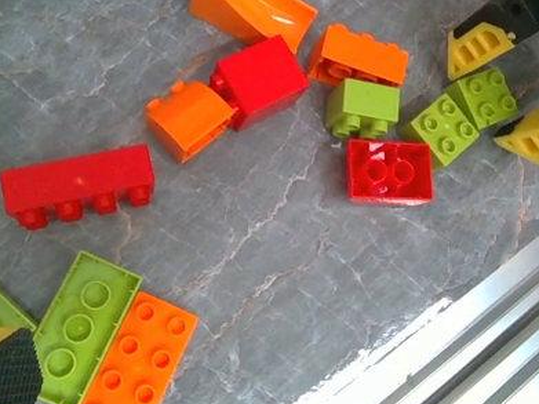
### Measuring x from the photo's centre, increasing to the left, is the red lego at pixel (59, 188)'s horizontal error positive or negative?
positive

### In the image, which direction should the square lime brick at pixel (363, 108) be nudged to increase its distance from the red lego at pixel (59, 188), right or left?
right

